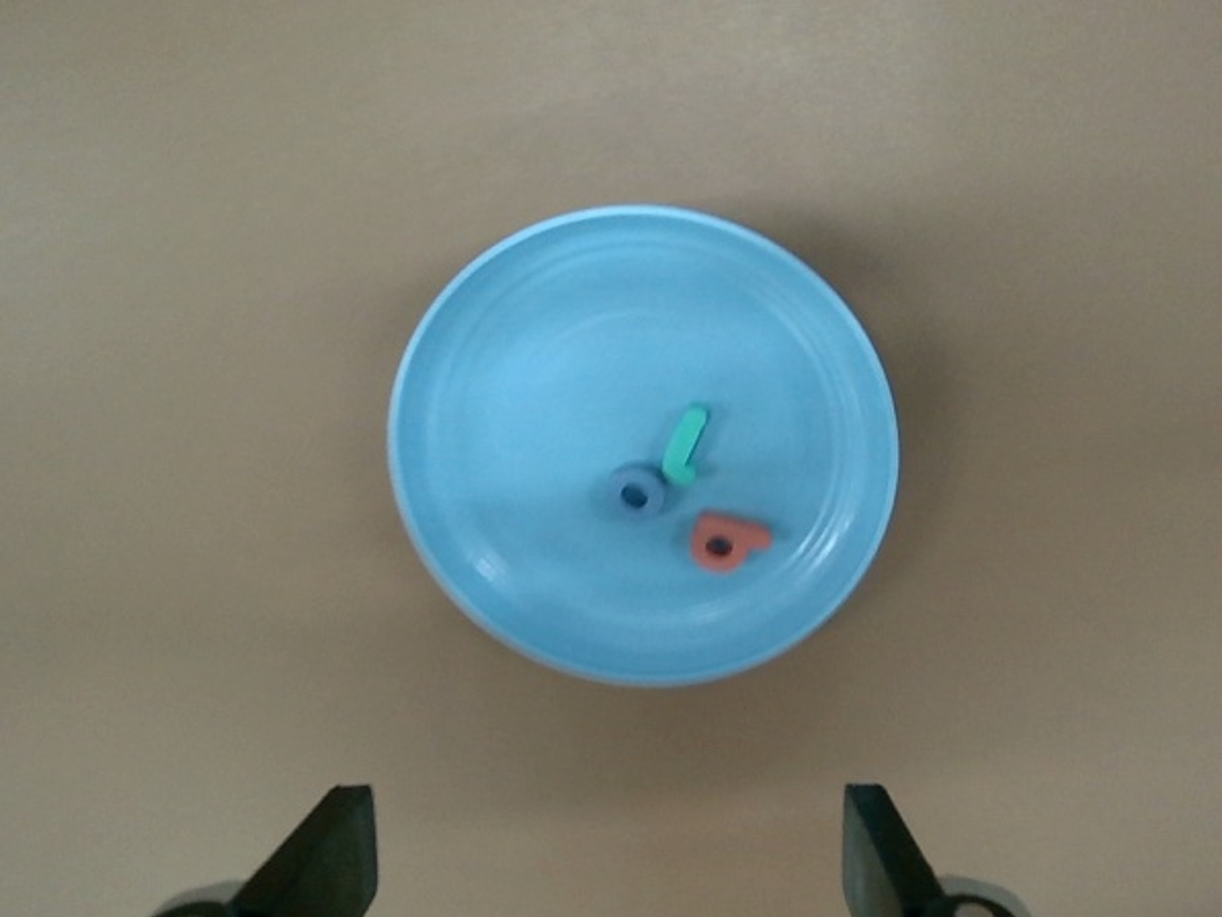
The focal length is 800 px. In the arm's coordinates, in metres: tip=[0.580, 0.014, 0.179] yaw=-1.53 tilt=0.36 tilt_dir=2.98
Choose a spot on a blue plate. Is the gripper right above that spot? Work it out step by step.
Blue plate: pixel (554, 370)
Spot straight below the gripper: (665, 471)
Gap right in the image ≈ -0.043 m
Gap up in the image ≈ 0.040 m
Image right, in the arm's axes = (cos(yaw), sin(yaw)) = (cos(-1.53), sin(-1.53)) = (0.041, -0.999)
Image up, in the arm's axes = (-sin(yaw), cos(yaw)) = (0.999, 0.041)
Move = gap right × image right + gap up × image up = -0.043 × (0.041, -0.999) + 0.040 × (0.999, 0.041) = (0.038, 0.045) m
Goal = tip + move = (0.580, 0.014) + (0.038, 0.045) = (0.618, 0.059) m
Length of the move = √(0.038² + 0.045²) = 0.059 m
Lined up (within 0.02 m)? 0.059 ≥ 0.02, so no
